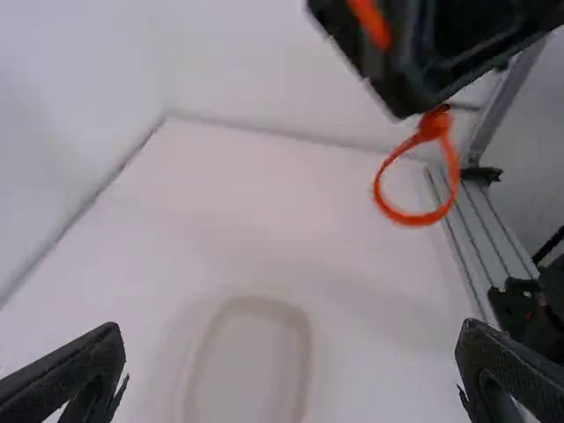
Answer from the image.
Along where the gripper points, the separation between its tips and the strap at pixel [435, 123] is 3.2cm.
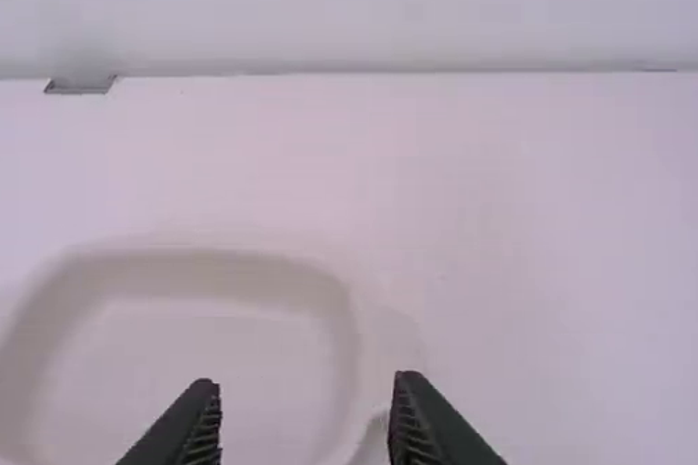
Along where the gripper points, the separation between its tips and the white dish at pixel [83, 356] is 16.8cm.
